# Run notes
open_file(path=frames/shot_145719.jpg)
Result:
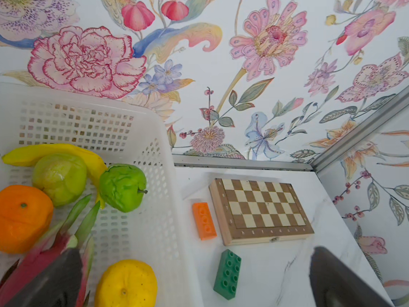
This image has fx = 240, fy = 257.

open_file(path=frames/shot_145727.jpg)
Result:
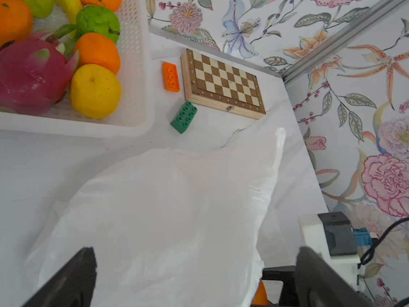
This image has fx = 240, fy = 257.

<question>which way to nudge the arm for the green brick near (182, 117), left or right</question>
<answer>left</answer>
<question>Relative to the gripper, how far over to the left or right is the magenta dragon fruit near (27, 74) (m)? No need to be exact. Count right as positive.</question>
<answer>-0.20</answer>
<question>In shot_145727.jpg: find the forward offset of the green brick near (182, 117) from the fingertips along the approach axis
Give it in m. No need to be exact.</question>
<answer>0.39</answer>
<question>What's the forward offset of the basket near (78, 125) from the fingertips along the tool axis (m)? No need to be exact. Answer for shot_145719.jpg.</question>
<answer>0.30</answer>
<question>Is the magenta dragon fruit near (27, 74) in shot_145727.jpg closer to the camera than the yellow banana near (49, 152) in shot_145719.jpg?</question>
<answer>yep</answer>
